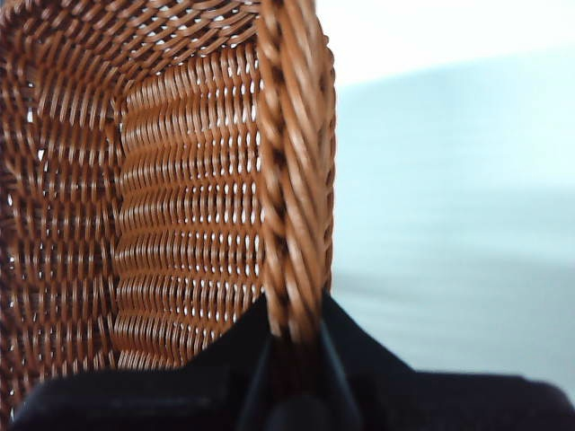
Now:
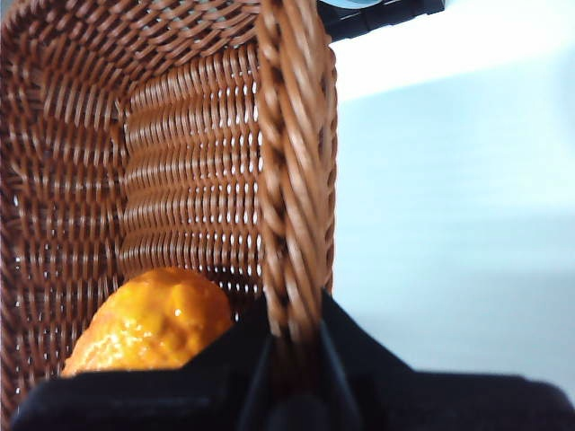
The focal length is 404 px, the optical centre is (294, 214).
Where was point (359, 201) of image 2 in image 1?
[431, 135]
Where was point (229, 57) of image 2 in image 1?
moved
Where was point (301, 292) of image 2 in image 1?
moved
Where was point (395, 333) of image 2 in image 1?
[465, 280]
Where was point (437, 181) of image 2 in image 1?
[530, 117]
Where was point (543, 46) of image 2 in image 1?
out of view
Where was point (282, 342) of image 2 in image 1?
on the gripper
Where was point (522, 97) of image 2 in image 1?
out of view
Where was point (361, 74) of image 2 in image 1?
out of view
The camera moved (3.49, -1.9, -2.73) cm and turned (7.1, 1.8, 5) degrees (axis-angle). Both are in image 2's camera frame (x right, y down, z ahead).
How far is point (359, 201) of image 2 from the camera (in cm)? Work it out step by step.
In image 1: (431, 135)
Lens distortion: small
Corrected for the turn = (431, 135) rotated by (-7.1, -1.8, -5) degrees = (410, 176)
Parallax in x = 410 − 359 = 51 px
Pixels from centre = 410 − 294 = 116 px
Depth = (focal length × move right − pixels from centre × move ahead) / parallax = (404 × 3.49 − 116 × (-2.73)) / 51 = (1409.96 − (-316.68)) / 51 = 1726.64 / 51 = 33.9 cm
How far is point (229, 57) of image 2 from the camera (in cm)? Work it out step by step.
In image 1: it moved, so can't triangulate
Depth ≈ 19.5 cm
